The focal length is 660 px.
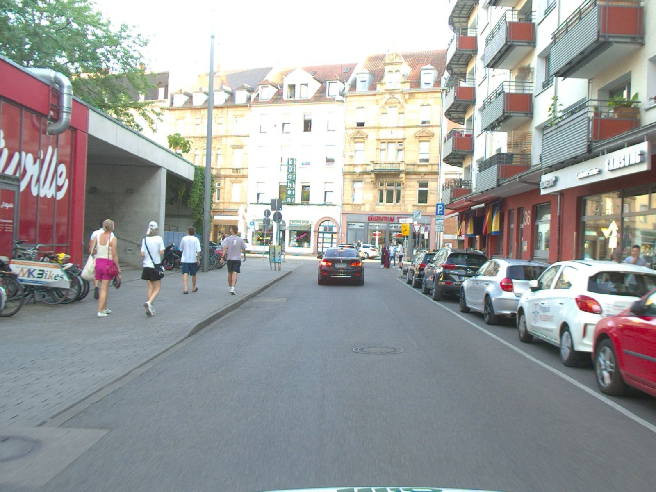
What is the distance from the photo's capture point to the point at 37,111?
16660mm

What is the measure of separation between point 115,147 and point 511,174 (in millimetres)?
15376

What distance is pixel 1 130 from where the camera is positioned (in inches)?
595

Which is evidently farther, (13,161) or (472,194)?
(472,194)

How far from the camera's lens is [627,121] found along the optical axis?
17.1m

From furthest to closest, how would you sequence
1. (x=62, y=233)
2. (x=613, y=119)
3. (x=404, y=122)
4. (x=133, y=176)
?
(x=404, y=122)
(x=133, y=176)
(x=62, y=233)
(x=613, y=119)

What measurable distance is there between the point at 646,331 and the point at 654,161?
37.2 ft

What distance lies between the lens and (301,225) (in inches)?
2886

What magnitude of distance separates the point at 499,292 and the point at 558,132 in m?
7.52

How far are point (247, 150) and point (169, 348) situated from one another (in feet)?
222

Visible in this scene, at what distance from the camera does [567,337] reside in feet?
30.8

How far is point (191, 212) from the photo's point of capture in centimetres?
3771

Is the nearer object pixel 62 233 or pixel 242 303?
pixel 242 303

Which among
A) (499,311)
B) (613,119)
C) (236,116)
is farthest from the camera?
(236,116)

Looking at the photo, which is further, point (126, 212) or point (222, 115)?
point (222, 115)

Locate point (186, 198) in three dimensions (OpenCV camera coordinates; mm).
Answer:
(-7970, -2557, 37659)

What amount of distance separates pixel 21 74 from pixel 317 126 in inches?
2283

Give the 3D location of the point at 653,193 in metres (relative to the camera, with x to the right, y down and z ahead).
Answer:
(8.40, -1.29, 16.77)

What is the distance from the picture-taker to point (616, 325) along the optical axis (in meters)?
7.39

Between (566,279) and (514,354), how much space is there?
4.47 feet

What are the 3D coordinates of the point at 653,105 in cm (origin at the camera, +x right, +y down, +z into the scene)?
(845, -348, 1685)

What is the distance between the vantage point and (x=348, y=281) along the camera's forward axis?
2558cm

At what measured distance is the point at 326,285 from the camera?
81.5ft
